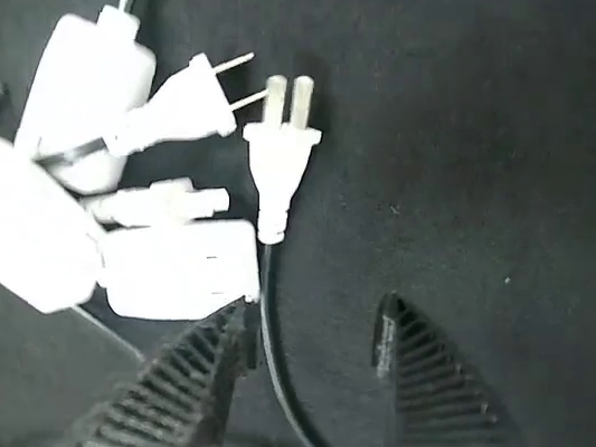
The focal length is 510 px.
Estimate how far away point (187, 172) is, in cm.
17.4
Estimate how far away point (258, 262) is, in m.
0.18
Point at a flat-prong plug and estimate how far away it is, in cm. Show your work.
Location: (278, 153)
Endpoints: (249, 163), (310, 154)
Size in pixels = sqrt((310 - 249)^2 + (163 - 154)^2) = 62 px
True size: about 1.9 cm
Distance = focal length * true size / size in pixels = 510 * 1.9 / 62 = 15.6 cm
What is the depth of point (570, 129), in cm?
15.5
